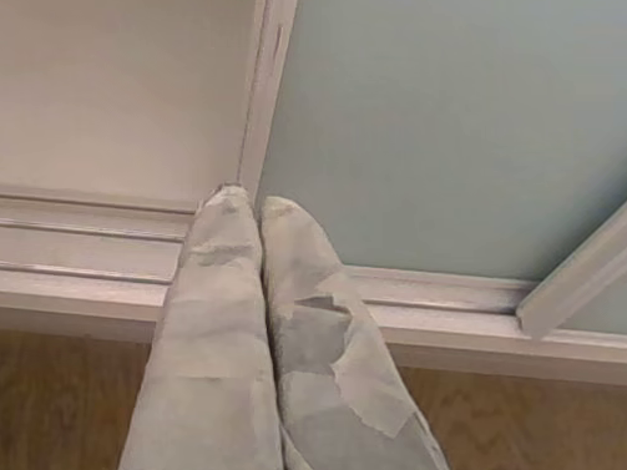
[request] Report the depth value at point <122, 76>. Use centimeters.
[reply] Approx. 73.6 centimeters
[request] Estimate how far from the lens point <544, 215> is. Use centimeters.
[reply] Approx. 66.8 centimeters
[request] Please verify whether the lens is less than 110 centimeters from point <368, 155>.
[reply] Yep
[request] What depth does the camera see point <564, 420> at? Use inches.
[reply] Approx. 32.3 inches
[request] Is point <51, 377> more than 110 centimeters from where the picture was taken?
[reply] Nope
